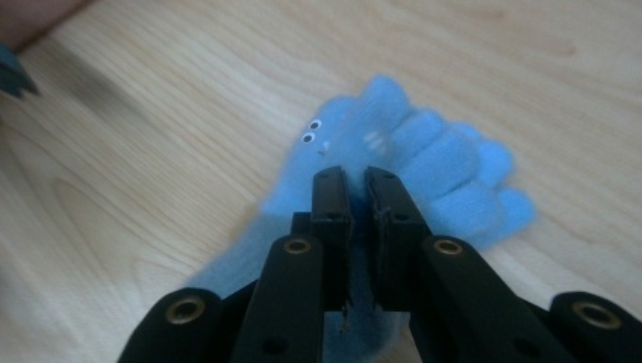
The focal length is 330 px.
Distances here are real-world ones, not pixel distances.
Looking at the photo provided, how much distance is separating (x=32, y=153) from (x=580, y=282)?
10.08 inches

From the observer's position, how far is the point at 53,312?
0.439ft

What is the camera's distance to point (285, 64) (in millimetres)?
178

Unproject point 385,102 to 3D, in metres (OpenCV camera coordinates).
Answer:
(0.025, -0.031, 0.127)

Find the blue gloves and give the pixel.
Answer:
(423, 162)

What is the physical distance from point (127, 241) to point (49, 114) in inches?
3.45

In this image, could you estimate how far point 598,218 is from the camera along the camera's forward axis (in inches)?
5.59

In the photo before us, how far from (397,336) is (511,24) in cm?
17.9

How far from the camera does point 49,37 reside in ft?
0.62

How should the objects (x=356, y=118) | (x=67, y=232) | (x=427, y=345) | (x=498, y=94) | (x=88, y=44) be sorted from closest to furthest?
1. (x=427, y=345)
2. (x=356, y=118)
3. (x=67, y=232)
4. (x=498, y=94)
5. (x=88, y=44)

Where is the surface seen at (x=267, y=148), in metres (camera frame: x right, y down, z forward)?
(-0.026, -0.016, 0.159)

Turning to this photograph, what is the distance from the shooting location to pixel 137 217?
0.15 meters

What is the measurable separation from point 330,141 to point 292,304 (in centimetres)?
7.5

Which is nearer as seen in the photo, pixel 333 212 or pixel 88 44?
pixel 333 212

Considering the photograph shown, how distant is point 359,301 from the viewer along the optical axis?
0.09 m

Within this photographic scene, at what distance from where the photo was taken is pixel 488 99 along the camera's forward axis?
166 millimetres

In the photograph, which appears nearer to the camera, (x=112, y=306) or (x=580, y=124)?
(x=112, y=306)

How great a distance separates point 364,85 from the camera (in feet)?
0.56
